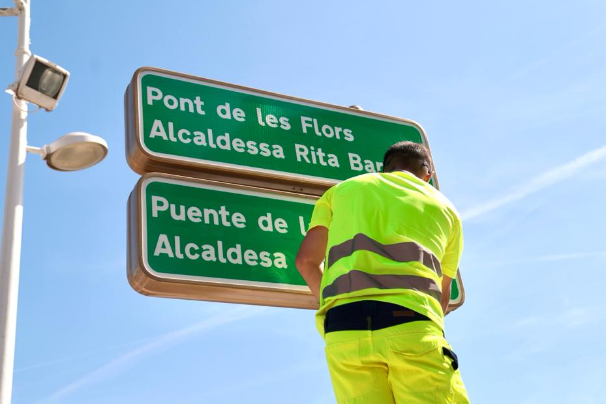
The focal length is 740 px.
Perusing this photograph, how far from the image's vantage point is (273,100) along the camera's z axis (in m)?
4.51

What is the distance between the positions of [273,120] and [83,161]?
5.29 feet

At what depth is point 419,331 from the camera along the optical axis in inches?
98.6

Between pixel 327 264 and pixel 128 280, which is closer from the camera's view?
pixel 327 264

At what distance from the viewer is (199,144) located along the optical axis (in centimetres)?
404

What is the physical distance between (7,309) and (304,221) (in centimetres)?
196

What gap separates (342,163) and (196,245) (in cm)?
126

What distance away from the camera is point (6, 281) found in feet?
15.3

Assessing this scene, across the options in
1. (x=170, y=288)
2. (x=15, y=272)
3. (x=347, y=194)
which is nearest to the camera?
(x=347, y=194)

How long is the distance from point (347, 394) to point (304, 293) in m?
1.32

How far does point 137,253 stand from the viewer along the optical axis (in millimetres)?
3443

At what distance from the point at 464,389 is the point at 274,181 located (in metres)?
1.99

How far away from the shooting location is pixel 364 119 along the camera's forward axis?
4844 mm

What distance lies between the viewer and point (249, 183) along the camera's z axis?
13.7ft

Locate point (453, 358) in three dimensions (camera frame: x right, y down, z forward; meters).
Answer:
(0.51, 0.53, 2.53)

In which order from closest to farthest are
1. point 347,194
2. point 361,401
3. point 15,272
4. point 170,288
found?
point 361,401
point 347,194
point 170,288
point 15,272

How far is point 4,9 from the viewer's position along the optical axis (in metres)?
5.90

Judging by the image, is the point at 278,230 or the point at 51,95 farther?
the point at 51,95

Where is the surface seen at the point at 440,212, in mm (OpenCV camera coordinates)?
(550, 43, 2945)

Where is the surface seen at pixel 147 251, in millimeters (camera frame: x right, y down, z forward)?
(-728, 234, 3464)

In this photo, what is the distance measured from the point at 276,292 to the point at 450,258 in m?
1.02

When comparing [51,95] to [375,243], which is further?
[51,95]

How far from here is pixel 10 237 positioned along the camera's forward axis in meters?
4.82
